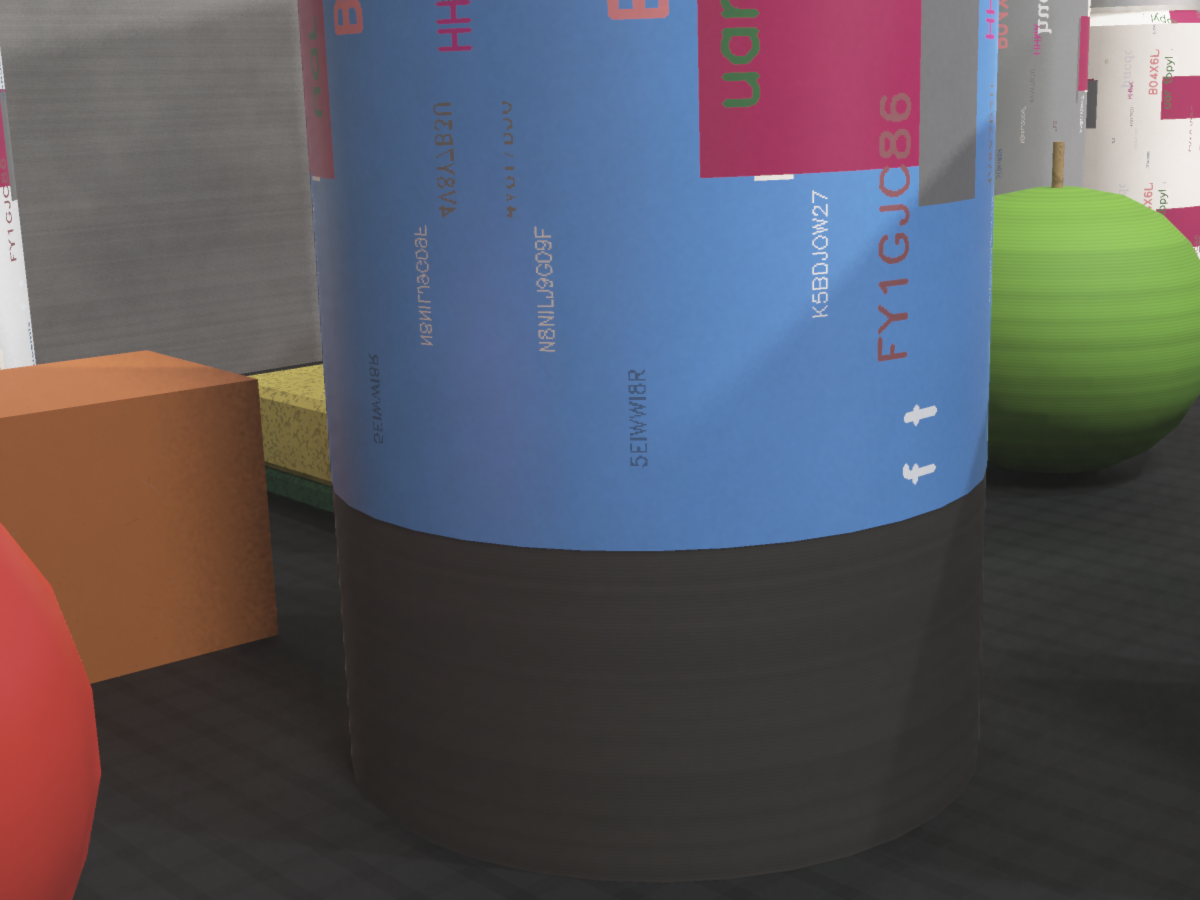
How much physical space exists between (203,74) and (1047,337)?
40.4 cm

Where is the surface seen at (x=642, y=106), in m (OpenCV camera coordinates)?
(0.004, -0.035, 0.162)

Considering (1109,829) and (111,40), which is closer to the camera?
(1109,829)

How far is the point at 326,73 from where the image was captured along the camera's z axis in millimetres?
182

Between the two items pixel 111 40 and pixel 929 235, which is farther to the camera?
pixel 111 40

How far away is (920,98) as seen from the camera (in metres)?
0.173

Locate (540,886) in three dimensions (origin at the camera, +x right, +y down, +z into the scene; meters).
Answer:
(-0.007, 0.051, 0.182)

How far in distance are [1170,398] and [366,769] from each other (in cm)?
20.9

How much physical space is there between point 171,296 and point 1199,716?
48.6 cm

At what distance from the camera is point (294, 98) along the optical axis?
2.134 ft

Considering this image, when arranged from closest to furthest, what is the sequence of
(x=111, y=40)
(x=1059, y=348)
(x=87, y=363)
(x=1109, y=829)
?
(x=1109, y=829)
(x=87, y=363)
(x=1059, y=348)
(x=111, y=40)

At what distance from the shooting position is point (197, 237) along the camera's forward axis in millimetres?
629

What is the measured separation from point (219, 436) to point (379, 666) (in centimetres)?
7.7

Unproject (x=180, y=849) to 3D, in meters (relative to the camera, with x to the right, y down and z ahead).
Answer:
(-0.052, 0.049, 0.194)

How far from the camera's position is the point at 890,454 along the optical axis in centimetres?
17.9

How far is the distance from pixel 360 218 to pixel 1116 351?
7.88 inches

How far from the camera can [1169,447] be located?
38.5 centimetres

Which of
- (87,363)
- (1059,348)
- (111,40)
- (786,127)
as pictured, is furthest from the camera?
(111,40)

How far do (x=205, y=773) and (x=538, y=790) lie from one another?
5.7 cm

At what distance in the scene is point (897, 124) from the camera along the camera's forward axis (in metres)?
0.171

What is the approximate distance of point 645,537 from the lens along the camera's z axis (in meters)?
0.172

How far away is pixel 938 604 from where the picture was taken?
19.0 cm

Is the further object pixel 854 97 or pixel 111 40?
pixel 111 40
